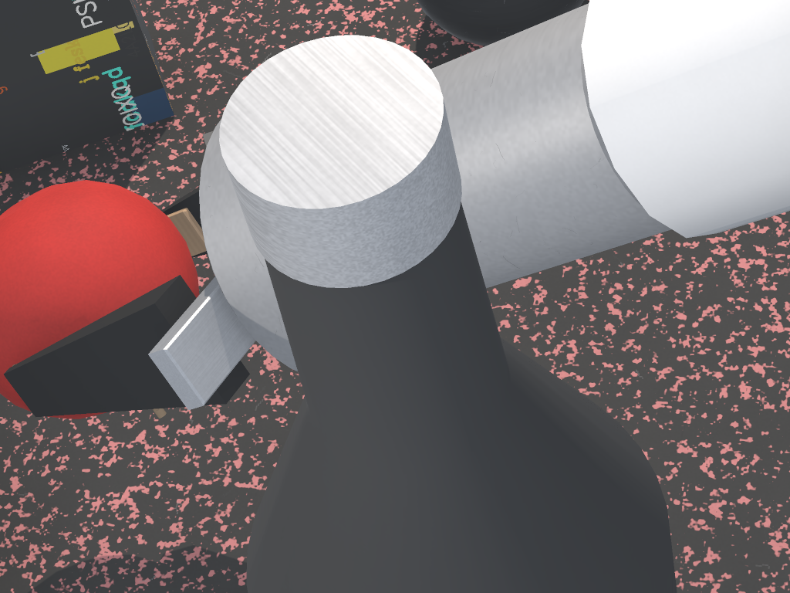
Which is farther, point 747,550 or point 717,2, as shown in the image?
point 747,550

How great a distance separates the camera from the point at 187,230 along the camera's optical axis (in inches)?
21.06

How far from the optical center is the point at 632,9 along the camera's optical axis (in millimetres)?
383

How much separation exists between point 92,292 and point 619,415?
0.560 ft

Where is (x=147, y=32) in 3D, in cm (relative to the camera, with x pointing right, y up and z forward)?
(-8.7, 9.2, 68.9)

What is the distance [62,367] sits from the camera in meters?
0.475

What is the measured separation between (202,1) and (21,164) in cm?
9.2

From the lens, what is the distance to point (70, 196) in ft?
1.655

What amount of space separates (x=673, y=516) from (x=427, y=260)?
0.307 m

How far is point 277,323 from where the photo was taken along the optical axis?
44.2 cm

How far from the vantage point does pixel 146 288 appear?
0.497 meters

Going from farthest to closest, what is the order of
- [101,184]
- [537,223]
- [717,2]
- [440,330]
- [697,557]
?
[697,557] → [101,184] → [537,223] → [717,2] → [440,330]

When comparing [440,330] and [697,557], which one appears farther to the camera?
[697,557]

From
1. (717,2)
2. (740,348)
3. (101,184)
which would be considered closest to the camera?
(717,2)

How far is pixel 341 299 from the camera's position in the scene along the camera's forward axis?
0.874 ft

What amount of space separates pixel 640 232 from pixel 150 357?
111 millimetres

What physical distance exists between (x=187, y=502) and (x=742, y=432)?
165 millimetres

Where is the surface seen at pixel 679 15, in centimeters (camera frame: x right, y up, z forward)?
(5.4, 5.3, 37.3)

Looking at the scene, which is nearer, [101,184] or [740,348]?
[101,184]

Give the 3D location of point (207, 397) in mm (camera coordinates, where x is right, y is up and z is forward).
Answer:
(-42, -22, 436)

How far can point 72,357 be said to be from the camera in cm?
47.1

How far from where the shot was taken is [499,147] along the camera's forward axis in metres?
0.404

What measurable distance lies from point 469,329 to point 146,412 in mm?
338
